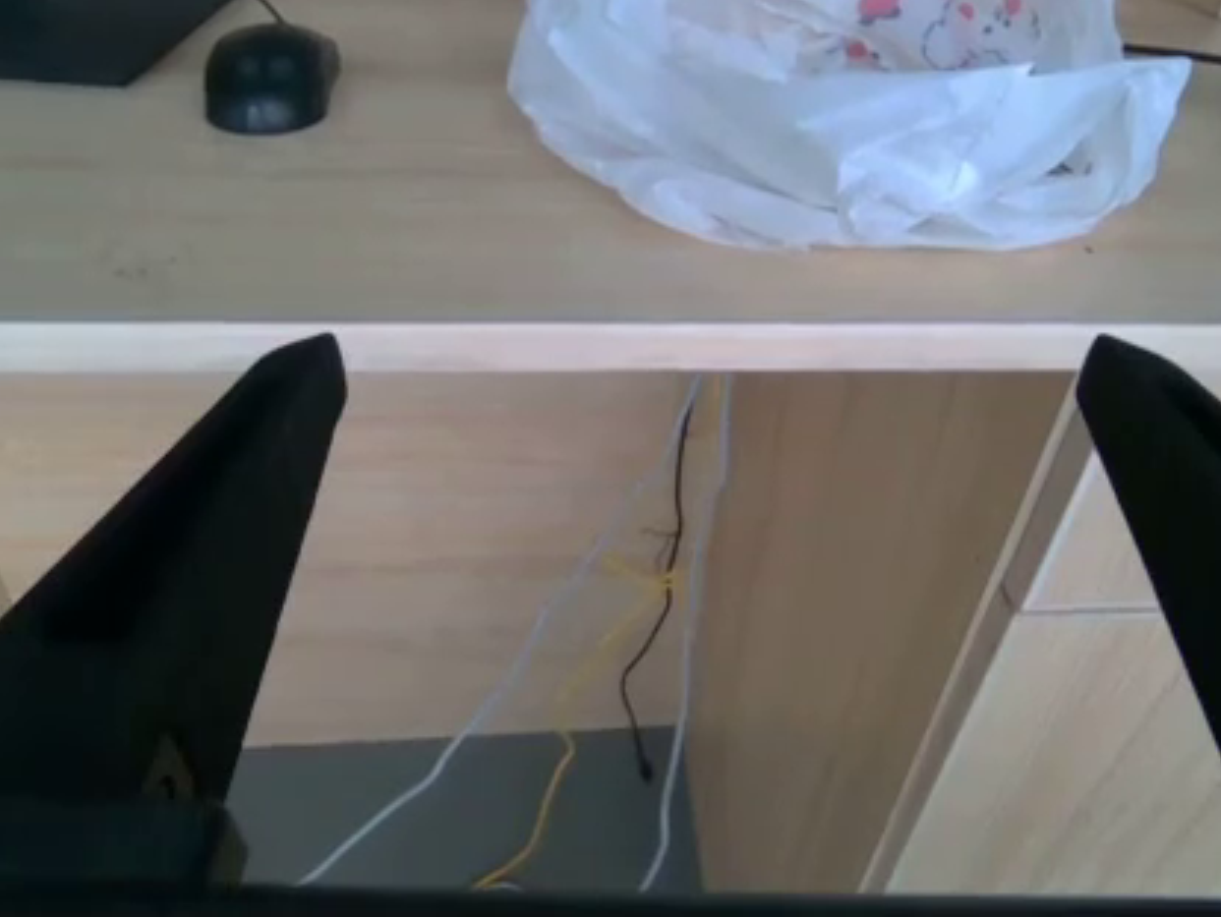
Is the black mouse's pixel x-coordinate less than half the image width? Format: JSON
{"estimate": "yes"}

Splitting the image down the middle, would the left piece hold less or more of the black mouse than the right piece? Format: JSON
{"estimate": "more"}

